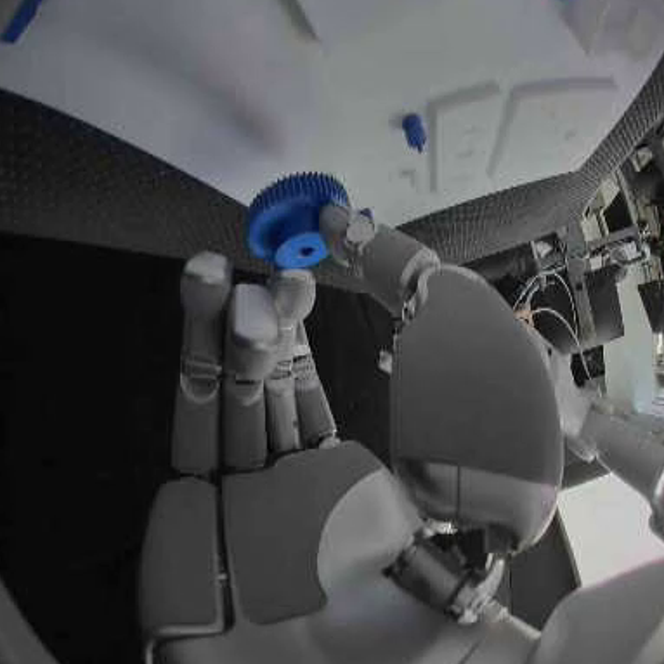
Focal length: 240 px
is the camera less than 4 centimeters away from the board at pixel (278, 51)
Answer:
No.
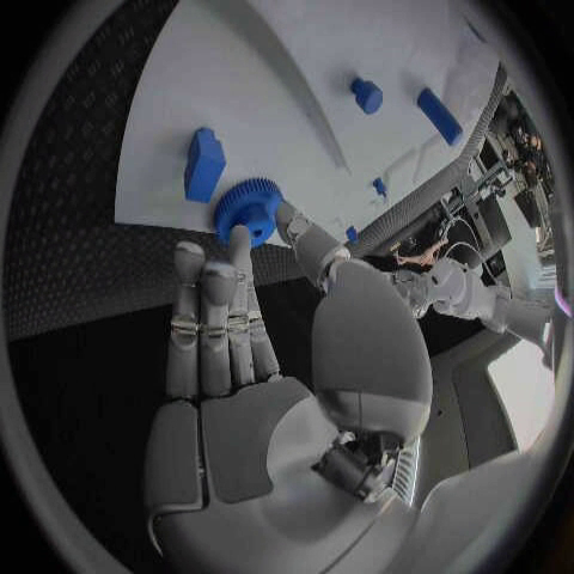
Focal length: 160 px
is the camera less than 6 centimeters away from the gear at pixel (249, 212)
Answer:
No.
